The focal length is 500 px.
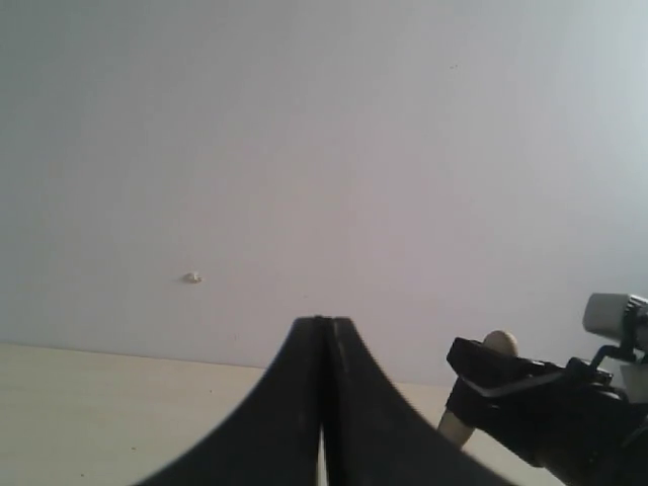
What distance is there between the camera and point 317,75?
643mm

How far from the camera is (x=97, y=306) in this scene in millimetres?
659

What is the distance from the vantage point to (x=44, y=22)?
1.771 ft

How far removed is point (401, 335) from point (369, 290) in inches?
4.39

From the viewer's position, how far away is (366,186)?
71.6cm

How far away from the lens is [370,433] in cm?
7.1

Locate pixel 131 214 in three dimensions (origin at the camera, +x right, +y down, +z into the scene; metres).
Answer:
(-0.241, -0.008, 0.632)

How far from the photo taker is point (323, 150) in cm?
67.9

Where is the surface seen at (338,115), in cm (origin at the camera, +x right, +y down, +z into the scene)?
(2.2, -14.0, 66.9)

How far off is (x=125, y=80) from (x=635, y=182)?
2.682 feet

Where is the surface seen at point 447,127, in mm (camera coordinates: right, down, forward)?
(180, -135, 722)

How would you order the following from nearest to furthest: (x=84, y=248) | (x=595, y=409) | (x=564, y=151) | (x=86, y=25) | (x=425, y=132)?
(x=595, y=409) < (x=86, y=25) < (x=84, y=248) < (x=425, y=132) < (x=564, y=151)

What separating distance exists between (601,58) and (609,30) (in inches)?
1.53

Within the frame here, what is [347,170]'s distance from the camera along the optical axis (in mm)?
699

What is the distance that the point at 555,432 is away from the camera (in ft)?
0.910

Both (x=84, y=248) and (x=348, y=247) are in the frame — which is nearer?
(x=84, y=248)

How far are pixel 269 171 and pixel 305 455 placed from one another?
0.611 m

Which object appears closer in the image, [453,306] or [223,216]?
[223,216]

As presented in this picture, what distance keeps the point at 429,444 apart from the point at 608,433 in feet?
0.803

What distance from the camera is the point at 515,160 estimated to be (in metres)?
0.775

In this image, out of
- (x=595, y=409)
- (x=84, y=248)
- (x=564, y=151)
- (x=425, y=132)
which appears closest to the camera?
(x=595, y=409)

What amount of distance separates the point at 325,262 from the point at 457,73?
327 millimetres
